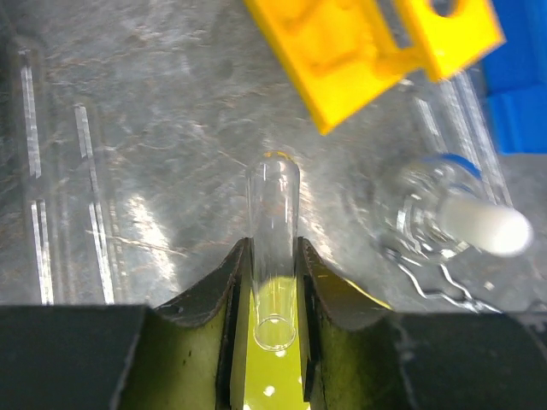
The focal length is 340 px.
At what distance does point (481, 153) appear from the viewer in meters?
0.283

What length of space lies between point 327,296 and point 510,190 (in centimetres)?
29.2

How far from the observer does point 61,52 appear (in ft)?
0.660

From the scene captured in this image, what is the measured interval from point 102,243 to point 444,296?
283 millimetres

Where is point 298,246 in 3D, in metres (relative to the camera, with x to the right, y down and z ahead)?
(0.008, 0.016, 0.133)

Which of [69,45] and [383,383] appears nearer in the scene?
[383,383]

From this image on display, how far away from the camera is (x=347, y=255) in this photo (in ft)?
0.885

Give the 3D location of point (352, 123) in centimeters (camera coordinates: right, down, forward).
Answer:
(5.6, -6.2, 25.2)

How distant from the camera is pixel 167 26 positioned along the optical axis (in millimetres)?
212

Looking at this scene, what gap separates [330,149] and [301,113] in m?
0.034

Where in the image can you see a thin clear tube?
(273, 198)

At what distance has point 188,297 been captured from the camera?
0.276 feet

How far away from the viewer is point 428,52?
0.529 feet

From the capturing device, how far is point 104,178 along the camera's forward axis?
0.218m

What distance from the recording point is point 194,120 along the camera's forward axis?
22.6cm

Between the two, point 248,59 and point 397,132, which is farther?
point 397,132

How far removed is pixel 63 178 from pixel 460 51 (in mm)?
239

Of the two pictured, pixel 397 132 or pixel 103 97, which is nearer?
pixel 103 97
